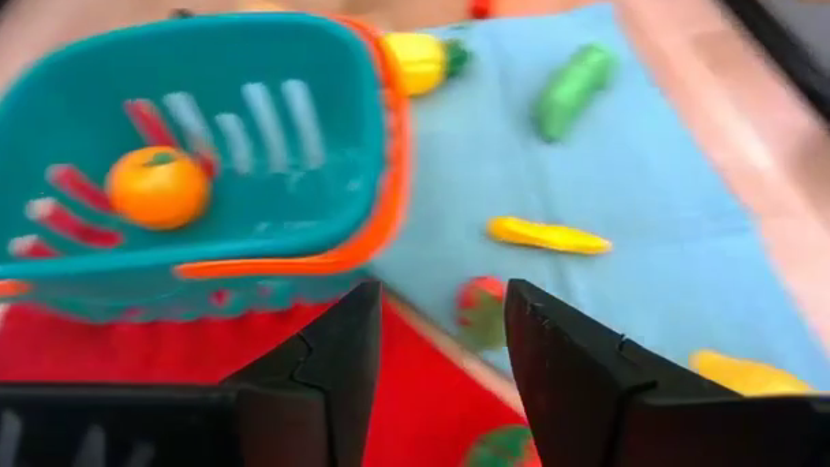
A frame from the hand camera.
Operator question: how far should I jog the arm left/right and up/down to center on the cucumber near [582, 77], in meters? No need to be exact.
right by 0.12 meters, up by 0.05 meters
In gripper-forward terms, how far away is the red cloth near [437, 410] from the tips, in meters? No need to be exact.
0.08 meters
What's the approach distance from the fingertips to the orange near [157, 186], in meters? No need to be exact.
0.16 meters
What's the along-axis gap between the gripper tips and the cucumber near [582, 77], in meters? No need to be exact.
0.23 meters
Vertical misalignment, gripper frame, to the red cloth near [437, 410]: how much and which way, in meters? No need to be exact.
down by 0.10 meters
Do we move right or left to line up with the orange near [157, 186]?
left
